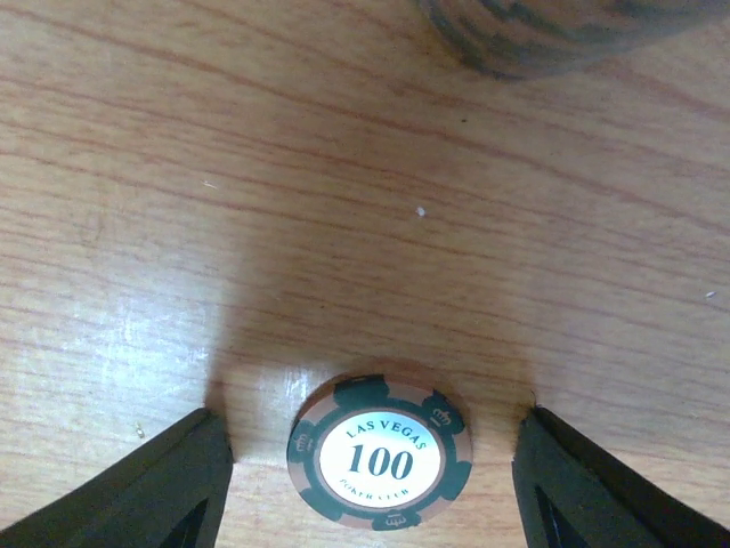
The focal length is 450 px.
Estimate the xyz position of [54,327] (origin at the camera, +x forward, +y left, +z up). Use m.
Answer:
(0.088, 0.062, -0.011)

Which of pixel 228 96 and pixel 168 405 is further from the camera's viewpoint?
pixel 168 405

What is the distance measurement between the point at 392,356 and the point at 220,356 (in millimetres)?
35

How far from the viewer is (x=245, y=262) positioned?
0.273 feet

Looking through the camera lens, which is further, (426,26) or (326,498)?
(326,498)

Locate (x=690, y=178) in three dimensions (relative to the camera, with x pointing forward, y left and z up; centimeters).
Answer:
(7.8, -5.7, 1.7)

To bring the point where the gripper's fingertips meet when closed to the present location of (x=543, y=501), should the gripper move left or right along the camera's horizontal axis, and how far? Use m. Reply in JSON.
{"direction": "right", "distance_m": 0.031}

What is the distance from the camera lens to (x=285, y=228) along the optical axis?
81 millimetres

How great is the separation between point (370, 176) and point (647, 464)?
8.8 centimetres

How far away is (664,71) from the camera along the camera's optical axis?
0.236 ft

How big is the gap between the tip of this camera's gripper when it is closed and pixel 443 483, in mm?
20

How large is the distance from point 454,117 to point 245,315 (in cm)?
5.3

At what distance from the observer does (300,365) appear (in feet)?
0.30

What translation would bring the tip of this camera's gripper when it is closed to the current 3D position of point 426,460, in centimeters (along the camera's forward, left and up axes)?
(0.0, -1.2, -0.6)

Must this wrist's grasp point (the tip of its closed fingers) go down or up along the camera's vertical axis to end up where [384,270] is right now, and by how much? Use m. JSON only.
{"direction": "up", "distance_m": 0.034}

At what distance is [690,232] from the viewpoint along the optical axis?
81 mm

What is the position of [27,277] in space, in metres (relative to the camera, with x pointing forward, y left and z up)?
(0.084, 0.064, -0.001)

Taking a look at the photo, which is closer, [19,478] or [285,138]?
[285,138]

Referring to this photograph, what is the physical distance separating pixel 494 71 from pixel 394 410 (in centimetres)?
6.5

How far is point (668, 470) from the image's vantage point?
3.90 inches

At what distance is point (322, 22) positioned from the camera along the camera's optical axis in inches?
2.77

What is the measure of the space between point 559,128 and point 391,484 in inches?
3.11

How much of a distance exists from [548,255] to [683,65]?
3.7 cm

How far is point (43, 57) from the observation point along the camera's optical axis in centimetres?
7.2

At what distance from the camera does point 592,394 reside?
0.304 ft
